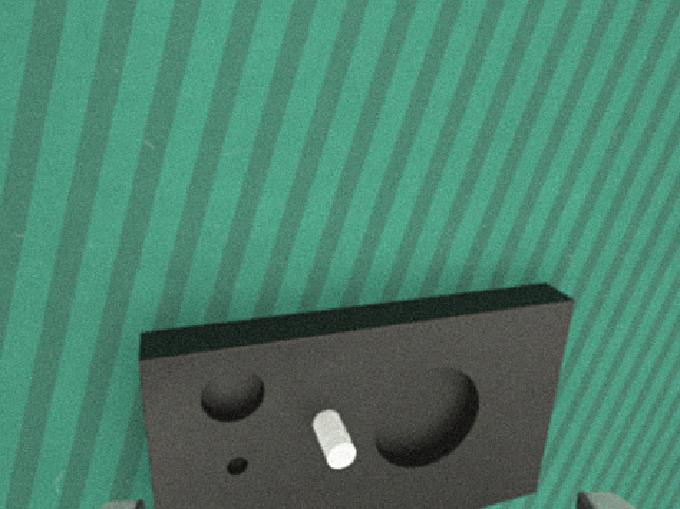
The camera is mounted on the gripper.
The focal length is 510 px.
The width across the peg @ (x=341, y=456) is 9 mm.
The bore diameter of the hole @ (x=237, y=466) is 7 mm.
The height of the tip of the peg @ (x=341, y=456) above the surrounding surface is 17 mm.
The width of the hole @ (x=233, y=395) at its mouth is 20 mm.
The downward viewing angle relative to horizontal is 62°.
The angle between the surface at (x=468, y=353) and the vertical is 90°.
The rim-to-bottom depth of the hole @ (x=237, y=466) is 4 mm.
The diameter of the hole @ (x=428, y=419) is 45 mm.
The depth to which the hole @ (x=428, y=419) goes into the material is 9 mm.
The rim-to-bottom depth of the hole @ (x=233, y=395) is 6 mm.
